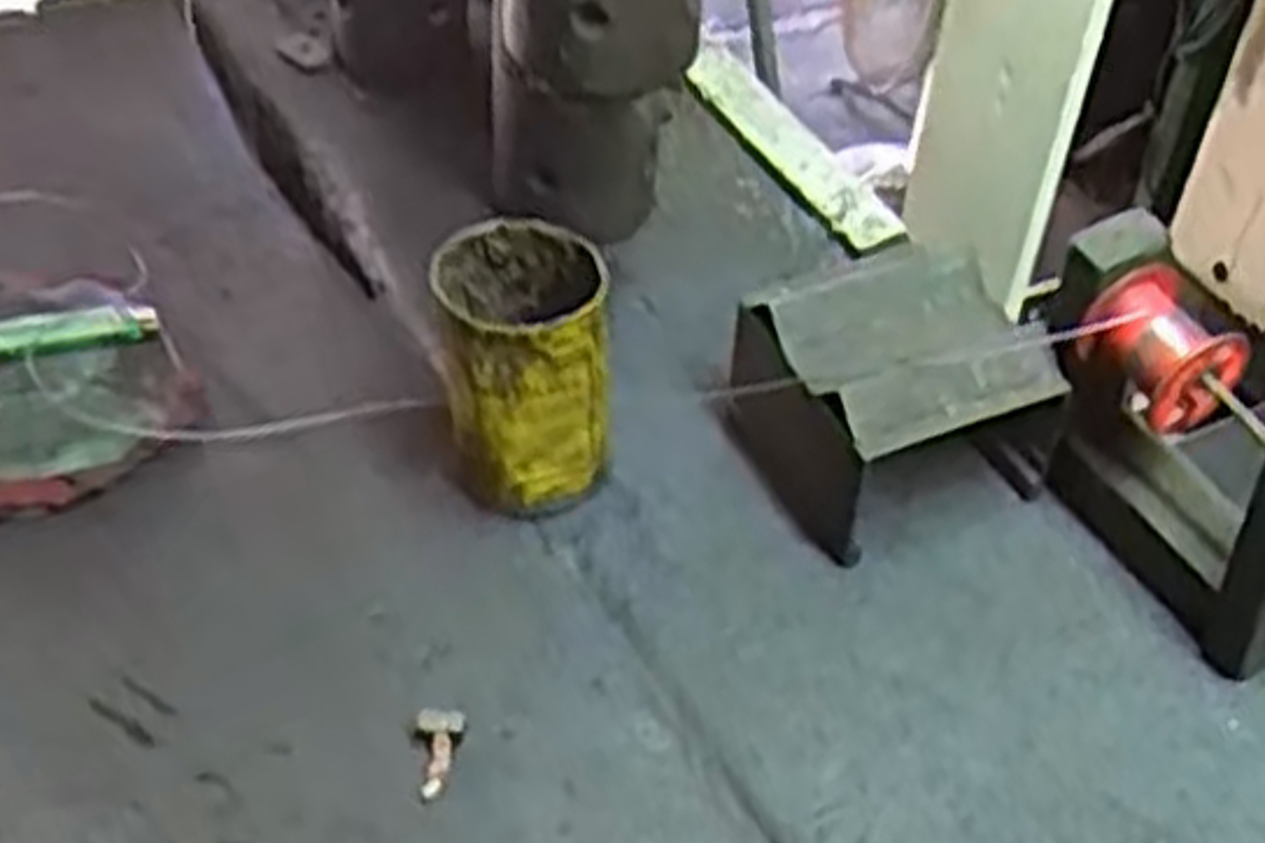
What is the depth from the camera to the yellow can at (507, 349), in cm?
72.5
